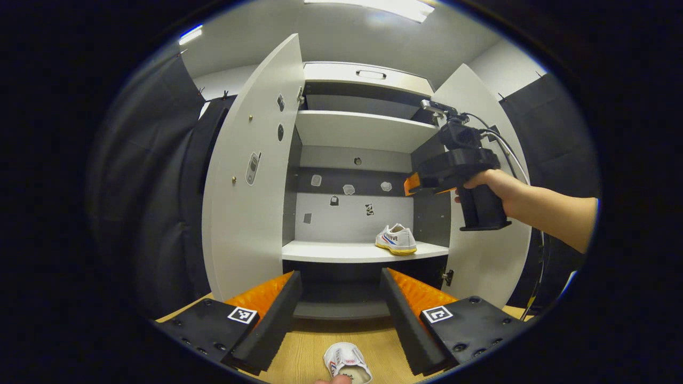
<question>How far away does the spot at <347, 305> sit from the point where this was shot?</question>
<answer>I'd estimate 49 centimetres.</answer>
<question>Does the spot at <285, 139> appear deeper in the image than the spot at <320, 74>?</question>
<answer>No.</answer>
<question>What distance separates the spot at <358, 239> from the camera?</question>
<answer>69 centimetres from the camera.</answer>
